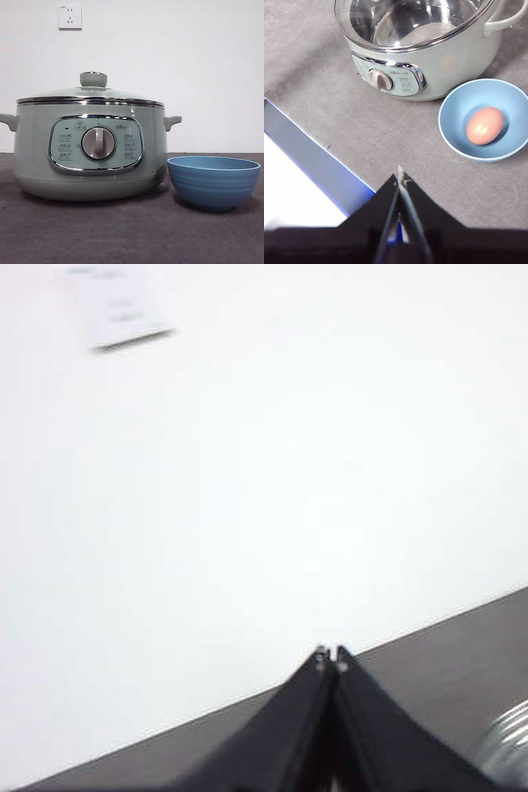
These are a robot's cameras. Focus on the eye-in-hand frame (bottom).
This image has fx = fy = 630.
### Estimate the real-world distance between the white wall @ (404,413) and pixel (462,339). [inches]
4.9in

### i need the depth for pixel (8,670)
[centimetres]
86.5cm

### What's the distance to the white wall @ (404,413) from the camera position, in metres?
0.847m

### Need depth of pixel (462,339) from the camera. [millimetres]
835mm

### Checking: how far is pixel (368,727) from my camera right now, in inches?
3.6in

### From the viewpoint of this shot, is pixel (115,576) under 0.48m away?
No

